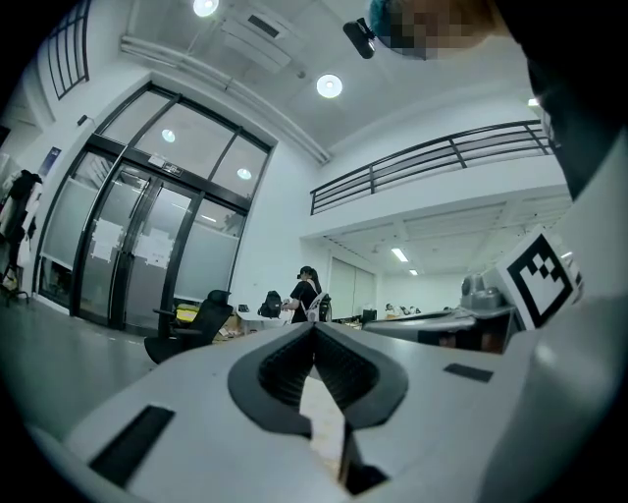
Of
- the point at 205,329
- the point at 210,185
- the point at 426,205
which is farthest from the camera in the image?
the point at 210,185

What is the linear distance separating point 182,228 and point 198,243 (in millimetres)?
374

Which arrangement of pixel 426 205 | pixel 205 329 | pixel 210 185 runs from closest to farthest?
pixel 205 329, pixel 426 205, pixel 210 185

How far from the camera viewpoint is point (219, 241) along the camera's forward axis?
2.418 meters

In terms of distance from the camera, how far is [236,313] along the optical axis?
1.961 m

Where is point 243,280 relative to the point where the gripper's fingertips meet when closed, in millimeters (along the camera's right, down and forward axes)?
(-1216, 484, 2272)

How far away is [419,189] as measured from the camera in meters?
1.779

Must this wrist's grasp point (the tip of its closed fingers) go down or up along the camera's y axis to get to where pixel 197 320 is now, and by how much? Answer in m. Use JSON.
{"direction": "down", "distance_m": 0.747}

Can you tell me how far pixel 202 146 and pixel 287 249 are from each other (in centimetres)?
283.6

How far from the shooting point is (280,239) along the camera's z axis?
3.045m

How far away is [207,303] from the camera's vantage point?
59.16 inches

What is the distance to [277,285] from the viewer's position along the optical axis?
9.245ft

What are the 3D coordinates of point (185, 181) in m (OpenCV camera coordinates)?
(-2.250, -1.204, 1.973)

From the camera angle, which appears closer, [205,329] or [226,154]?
[205,329]

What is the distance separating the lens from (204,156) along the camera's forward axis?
88.59 inches

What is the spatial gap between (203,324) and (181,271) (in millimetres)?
1215

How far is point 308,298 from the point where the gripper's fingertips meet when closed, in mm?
1680

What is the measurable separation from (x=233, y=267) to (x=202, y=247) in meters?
0.652

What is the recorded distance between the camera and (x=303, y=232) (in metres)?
3.318

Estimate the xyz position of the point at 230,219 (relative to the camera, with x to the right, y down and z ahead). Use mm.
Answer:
(-1633, -586, 2627)

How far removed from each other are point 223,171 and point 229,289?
2358 millimetres

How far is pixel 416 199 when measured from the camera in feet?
5.878

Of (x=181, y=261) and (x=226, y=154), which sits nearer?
(x=181, y=261)

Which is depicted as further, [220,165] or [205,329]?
[220,165]

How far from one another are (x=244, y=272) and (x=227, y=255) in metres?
0.491

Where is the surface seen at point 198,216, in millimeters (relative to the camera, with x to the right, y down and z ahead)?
(-2021, -579, 2177)

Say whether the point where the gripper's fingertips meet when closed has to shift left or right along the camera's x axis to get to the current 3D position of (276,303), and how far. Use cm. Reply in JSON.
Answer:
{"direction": "left", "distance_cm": 58.7}
